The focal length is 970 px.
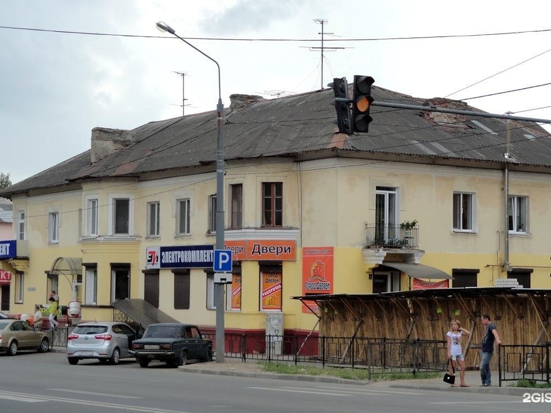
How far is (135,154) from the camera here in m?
42.6

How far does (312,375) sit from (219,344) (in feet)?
14.9

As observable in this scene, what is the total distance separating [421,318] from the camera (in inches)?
1131

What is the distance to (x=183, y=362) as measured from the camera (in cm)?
2903

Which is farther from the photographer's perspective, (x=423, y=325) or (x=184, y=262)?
(x=184, y=262)

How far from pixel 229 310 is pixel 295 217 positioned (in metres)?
4.32

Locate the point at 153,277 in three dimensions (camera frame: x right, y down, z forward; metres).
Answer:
(-5.00, 2.90, 39.85)

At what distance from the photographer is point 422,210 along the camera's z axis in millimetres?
34932

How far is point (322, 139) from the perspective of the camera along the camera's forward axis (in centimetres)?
3381

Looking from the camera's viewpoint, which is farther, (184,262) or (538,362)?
(184,262)

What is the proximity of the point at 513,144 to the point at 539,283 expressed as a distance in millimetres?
5515

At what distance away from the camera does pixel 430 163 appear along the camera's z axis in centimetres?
3512

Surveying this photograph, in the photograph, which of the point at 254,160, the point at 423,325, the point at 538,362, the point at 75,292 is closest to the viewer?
the point at 538,362

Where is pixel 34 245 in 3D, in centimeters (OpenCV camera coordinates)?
(-1192, 192, 4811)

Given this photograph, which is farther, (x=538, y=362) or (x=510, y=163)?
(x=510, y=163)

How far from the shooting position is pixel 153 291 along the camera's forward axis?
1564 inches

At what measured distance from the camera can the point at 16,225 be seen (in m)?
49.6

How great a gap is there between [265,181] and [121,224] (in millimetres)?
8876

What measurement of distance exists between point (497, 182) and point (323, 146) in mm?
7752

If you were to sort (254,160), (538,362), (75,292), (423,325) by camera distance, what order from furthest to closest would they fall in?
(75,292) > (254,160) > (423,325) > (538,362)

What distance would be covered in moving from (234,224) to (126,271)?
7.62m

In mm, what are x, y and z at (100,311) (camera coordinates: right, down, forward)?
(-7297, 4380, 40446)

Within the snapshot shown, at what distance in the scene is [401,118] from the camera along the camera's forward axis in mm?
37245
